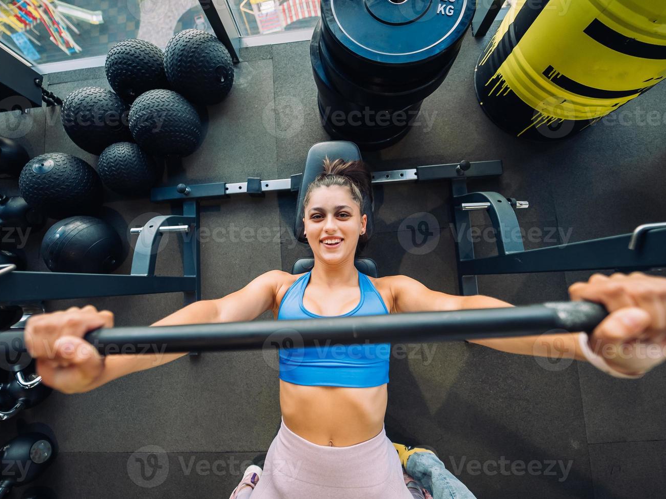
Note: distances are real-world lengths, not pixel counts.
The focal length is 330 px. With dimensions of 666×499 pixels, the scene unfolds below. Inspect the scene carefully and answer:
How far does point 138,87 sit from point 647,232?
214 cm

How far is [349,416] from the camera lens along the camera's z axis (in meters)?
1.24

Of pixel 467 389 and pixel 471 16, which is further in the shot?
pixel 467 389

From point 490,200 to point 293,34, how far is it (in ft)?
5.17

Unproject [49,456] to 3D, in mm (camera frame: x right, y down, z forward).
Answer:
(-1529, 1116, 1718)

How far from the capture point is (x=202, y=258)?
6.29 ft

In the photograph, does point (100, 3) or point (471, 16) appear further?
point (100, 3)

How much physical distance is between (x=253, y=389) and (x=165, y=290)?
75 cm

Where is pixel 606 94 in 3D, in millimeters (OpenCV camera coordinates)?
(1095, -625, 1392)

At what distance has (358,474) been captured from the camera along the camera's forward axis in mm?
1242

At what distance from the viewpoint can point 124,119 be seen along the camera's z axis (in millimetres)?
1706

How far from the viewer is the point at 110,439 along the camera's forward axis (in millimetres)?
1819

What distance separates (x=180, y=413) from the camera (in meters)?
1.81

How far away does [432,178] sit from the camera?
1.83 m

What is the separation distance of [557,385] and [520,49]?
1636 mm

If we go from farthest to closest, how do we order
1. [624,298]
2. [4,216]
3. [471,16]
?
[4,216] → [471,16] → [624,298]

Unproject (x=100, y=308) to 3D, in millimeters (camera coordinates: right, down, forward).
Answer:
(-1410, 360, 1946)

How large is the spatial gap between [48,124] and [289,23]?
169 cm

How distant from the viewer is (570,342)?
30.8 inches

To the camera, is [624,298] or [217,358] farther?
[217,358]

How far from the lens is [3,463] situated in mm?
1588

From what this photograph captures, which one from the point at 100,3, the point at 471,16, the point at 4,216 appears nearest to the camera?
the point at 471,16

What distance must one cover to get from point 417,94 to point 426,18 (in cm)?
25
